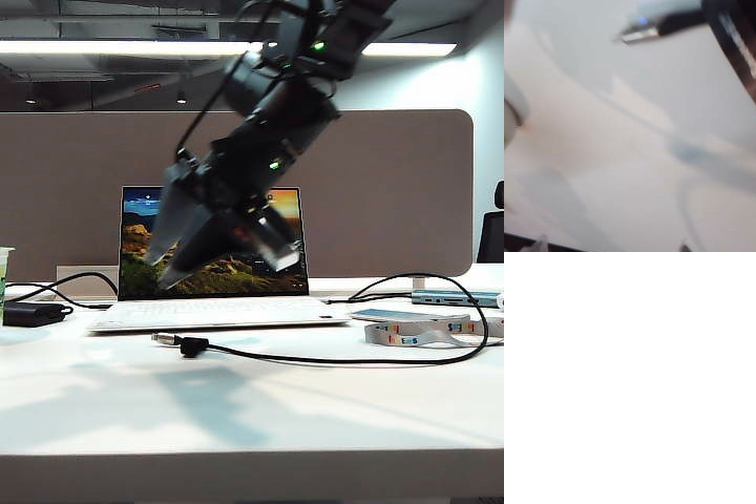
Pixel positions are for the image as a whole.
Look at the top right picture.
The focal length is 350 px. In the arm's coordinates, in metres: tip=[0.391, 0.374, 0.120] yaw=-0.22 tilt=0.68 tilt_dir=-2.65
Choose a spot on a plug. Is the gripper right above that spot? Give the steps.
Plug: pixel (659, 27)
Going straight down, the gripper lands at: (728, 70)
Offset right in the picture: about -0.026 m
Offset up in the picture: about 0.013 m
Picture right, in the arm's axes = (cos(yaw), sin(yaw)) = (cos(-0.22), sin(-0.22)) = (0.976, -0.218)
Picture up, in the arm's axes = (-sin(yaw), cos(yaw)) = (0.218, 0.976)
Move = offset right * picture right + offset up * picture up = -0.026 * (0.976, -0.218) + 0.013 * (0.218, 0.976) = (-0.023, 0.018) m
New position = tip + move = (0.391, 0.374) + (-0.023, 0.018) = (0.368, 0.392) m
Length of the move = sqrt((-0.023)^2 + 0.018^2) = 0.029 m
Lined up (within 0.02 m)? 0.029 >= 0.02, so no
